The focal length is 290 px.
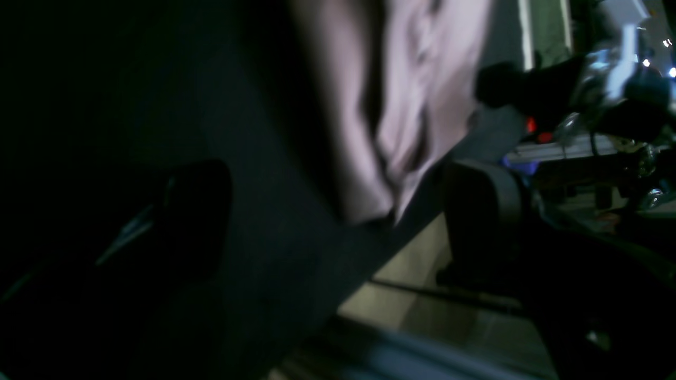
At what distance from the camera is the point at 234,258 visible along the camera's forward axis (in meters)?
0.144

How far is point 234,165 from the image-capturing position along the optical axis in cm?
14.3

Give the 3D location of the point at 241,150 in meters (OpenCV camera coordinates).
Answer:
(-0.052, -0.021, 0.145)

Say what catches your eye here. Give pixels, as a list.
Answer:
- T-shirt (402, 78)

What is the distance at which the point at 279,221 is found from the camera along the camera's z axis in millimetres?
162

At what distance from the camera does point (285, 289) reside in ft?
0.545

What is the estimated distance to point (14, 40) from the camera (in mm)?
89

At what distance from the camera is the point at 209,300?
136 mm

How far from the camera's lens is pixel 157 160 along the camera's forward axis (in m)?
0.119

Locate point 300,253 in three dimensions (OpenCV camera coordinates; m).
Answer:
(-0.026, 0.036, 0.173)

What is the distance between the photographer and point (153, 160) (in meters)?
0.118
